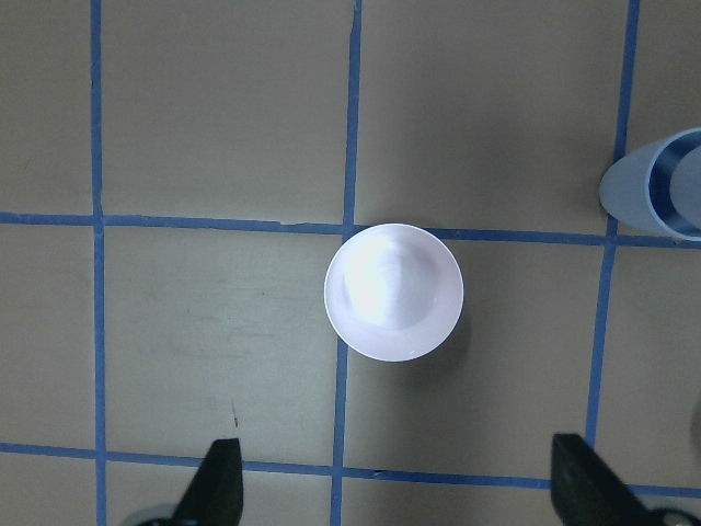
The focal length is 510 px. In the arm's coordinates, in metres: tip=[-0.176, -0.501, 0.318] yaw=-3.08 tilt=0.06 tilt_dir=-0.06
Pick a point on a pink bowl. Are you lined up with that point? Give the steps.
Pink bowl: pixel (393, 289)
Spot straight below the gripper: (386, 293)
Gap right in the picture ≈ 0.006 m
Gap up in the picture ≈ 0.003 m
Picture right, in the arm's axes = (cos(yaw), sin(yaw)) = (cos(-3.08), sin(-3.08)) = (-0.998, -0.062)
Picture up, in the arm's axes = (-sin(yaw), cos(yaw)) = (0.062, -0.998)
Move = gap right × picture right + gap up × picture up = 0.006 × (-0.998, -0.062) + 0.003 × (0.062, -0.998) = (-0.006, -0.003) m
Target = tip + move = (-0.176, -0.501) + (-0.006, -0.003) = (-0.182, -0.504) m
Distance to move = √((-0.006)² + (-0.003)²) = 0.007 m
Lined up (within 0.02 m)? 0.007 < 0.02, so yes
